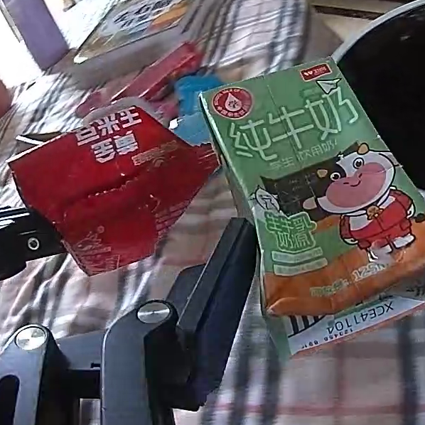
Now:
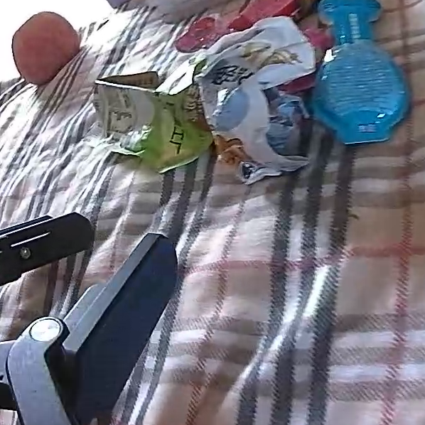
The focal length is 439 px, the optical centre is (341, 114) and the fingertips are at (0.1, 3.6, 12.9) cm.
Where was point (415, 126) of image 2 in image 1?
[213, 190]
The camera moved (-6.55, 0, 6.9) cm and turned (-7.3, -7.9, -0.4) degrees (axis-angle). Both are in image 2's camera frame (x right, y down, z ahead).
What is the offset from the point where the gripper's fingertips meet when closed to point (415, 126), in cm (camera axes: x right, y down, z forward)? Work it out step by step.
Same point in image 1: (213, 190)
Lens distortion: small
With the camera's turn undone = (213, 190) rotated by (7.3, 7.9, 0.4) degrees = (278, 131)
Parallax in x = 278 - 415 = -137 px
Pixels from centre = 278 - 341 = -63 px
Depth = (focal length × move right - pixels from centre × move ahead) / parallax = (439 × (-6.55) - (-63) × 6.9) / (-137) = (-2875.45 - (-434.7)) / (-137) = -2440.75 / (-137) = 17.8 cm
Right of the camera = (x - centre x) × depth / focal length = (415 - 341) × 17.8 / 439 = 3.0 cm
Down from the camera = (y - centre y) × depth / focal length = (126 - 114) × 17.8 / 439 = 0.5 cm
From the fingertips = (right, down, depth) - fingertips = (3.0, 0.5, 17.8) - (0.1, 3.6, 12.9) = (2.9, -3.1, 4.9) cm
Between the fingers? no
